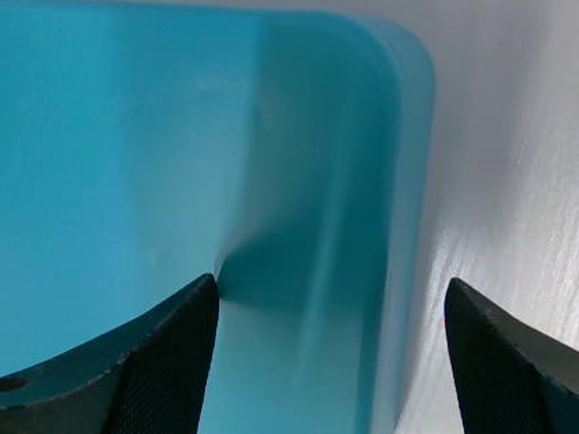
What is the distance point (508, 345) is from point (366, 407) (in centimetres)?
6.8

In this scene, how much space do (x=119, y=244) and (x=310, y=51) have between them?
8.1cm

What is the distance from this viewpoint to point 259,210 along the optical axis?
0.141 m

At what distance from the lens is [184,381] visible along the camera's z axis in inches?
4.60

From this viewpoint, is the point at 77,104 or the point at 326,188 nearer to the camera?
the point at 326,188

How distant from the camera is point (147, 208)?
0.155m

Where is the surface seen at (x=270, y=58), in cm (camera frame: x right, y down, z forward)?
(-0.4, -3.8, 12.9)

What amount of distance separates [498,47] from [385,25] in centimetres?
3.7

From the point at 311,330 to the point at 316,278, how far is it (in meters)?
0.016

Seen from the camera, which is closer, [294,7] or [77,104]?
[77,104]

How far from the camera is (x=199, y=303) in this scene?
5.09 inches

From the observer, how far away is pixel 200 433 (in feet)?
0.571

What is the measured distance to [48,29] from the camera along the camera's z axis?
0.150 metres

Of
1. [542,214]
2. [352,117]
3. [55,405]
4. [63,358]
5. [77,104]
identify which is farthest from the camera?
[542,214]

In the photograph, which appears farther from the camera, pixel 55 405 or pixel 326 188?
pixel 326 188

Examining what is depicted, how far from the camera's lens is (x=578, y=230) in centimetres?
17.3

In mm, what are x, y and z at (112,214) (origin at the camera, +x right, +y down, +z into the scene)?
(-51, -1, 160)

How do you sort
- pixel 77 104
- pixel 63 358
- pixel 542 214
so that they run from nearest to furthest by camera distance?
pixel 63 358, pixel 77 104, pixel 542 214

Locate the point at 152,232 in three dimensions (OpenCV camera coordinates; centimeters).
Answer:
(-3.9, 0.4, 15.6)

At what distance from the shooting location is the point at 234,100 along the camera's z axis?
0.443 ft

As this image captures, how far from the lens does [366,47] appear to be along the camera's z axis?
120 millimetres

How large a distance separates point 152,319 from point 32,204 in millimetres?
82
